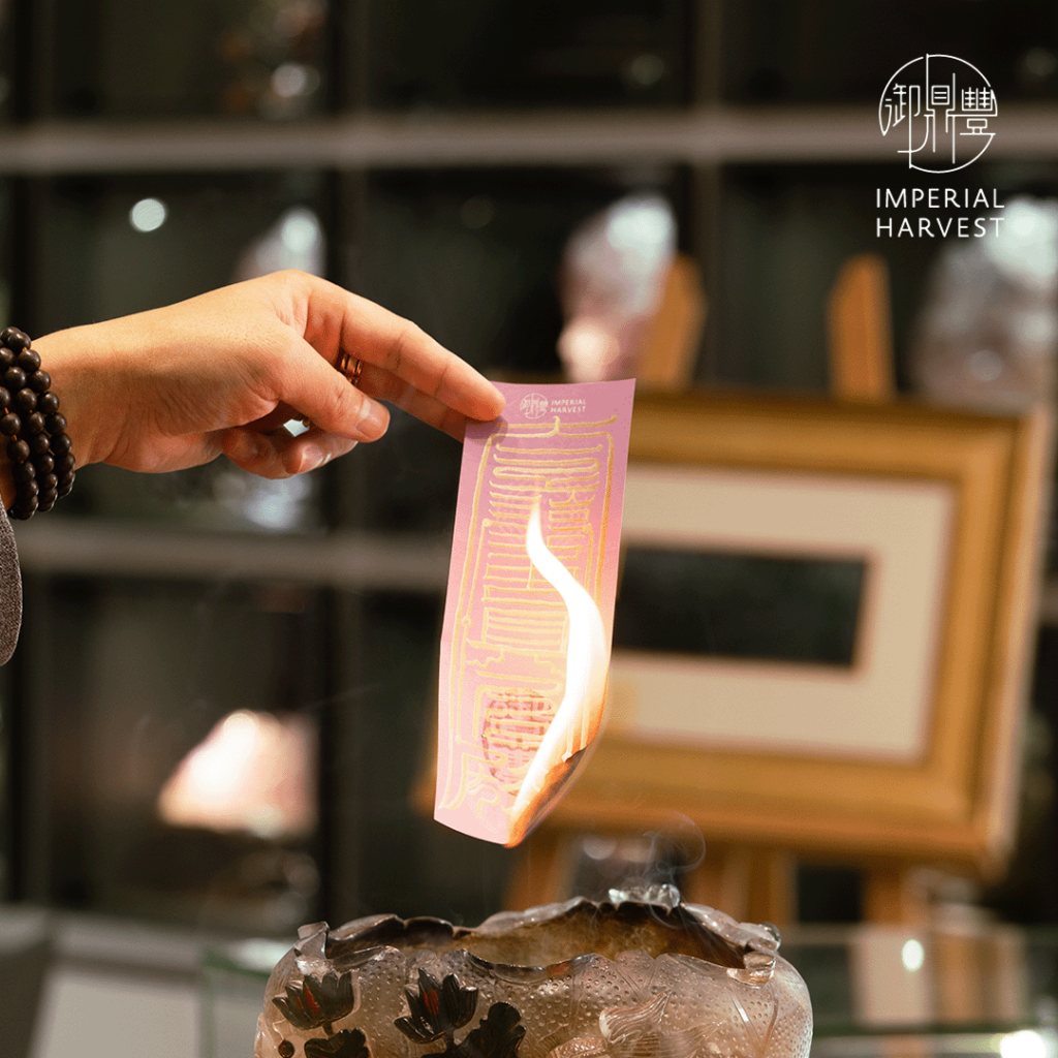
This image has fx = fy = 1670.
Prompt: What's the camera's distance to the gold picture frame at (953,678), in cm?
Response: 121.4 cm

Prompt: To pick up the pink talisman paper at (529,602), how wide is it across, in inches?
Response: 2.5 in

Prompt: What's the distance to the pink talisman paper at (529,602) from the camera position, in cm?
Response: 65.5 cm

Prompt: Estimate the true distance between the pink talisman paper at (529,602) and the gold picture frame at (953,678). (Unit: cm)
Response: 64.3 cm

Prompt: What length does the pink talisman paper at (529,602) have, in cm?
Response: 18.1 cm

